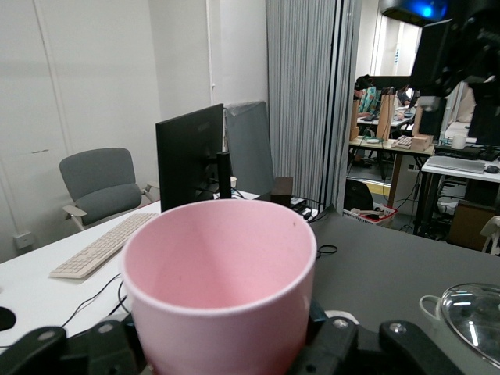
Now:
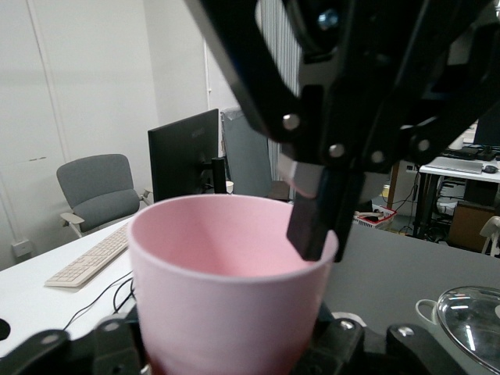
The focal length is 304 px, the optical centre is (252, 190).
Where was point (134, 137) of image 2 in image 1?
[137, 131]
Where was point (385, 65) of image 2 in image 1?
moved
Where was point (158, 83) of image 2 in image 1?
[161, 77]
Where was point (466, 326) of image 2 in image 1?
[469, 322]
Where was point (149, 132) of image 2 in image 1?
[157, 125]
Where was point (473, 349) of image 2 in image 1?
[476, 344]
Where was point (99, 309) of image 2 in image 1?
[104, 300]
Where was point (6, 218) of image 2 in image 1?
[9, 210]
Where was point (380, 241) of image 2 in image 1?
[383, 238]
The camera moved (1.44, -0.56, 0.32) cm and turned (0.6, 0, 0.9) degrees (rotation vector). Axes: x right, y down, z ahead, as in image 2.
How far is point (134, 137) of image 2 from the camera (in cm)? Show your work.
In image 1: (137, 131)
Lens distortion: small
Without the rotation = (137, 131) rotated by (-0.6, 0, -0.9) degrees = (136, 136)
Disparity in x = 136 − 134 = 2 px, too small to triangulate
Depth by eye ≈ 249.9 cm
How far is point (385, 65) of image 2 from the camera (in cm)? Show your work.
In image 1: it moved, so can't triangulate
Depth by eye ≈ 10.0 cm
